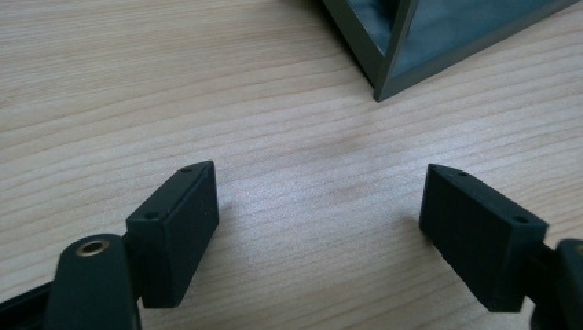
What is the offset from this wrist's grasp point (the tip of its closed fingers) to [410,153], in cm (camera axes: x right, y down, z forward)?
(3.9, -1.1, 1.0)

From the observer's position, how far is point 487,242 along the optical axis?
0.067 m

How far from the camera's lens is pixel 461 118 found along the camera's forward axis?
0.131 m

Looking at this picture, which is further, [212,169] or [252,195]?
[252,195]

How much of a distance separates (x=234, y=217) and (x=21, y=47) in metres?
0.143

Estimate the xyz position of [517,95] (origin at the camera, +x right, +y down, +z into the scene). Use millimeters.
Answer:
(106, -32, 137)

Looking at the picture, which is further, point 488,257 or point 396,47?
point 396,47

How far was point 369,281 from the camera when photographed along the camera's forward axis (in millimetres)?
98

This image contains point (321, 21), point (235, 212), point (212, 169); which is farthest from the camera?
point (321, 21)

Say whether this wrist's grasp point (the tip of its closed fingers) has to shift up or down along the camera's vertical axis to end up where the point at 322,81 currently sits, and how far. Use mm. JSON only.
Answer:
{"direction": "up", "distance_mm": 45}

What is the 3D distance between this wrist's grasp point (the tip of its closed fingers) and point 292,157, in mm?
16

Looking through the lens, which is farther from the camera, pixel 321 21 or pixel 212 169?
pixel 321 21

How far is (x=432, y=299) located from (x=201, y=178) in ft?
0.269

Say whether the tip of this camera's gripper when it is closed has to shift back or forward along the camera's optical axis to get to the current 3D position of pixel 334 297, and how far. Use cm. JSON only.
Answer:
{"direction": "back", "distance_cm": 1.7}

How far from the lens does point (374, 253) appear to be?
0.336ft

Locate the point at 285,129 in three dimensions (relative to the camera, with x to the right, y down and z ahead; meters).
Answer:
(-0.002, -0.015, 0.126)

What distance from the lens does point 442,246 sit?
83mm

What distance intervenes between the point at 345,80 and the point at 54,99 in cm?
13.2

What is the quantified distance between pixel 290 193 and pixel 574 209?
10.7 cm

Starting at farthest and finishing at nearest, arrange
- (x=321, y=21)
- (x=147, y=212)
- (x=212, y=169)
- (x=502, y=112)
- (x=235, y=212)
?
(x=321, y=21) → (x=502, y=112) → (x=235, y=212) → (x=212, y=169) → (x=147, y=212)

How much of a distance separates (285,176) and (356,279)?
45 millimetres

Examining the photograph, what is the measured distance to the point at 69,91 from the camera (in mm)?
134

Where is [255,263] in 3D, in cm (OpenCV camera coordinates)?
(-1.2, 3.3, 10.0)

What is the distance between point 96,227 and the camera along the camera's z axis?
4.13 inches

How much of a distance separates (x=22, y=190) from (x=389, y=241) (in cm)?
13.7

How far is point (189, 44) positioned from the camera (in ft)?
0.490

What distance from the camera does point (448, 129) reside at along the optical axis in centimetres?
12.8
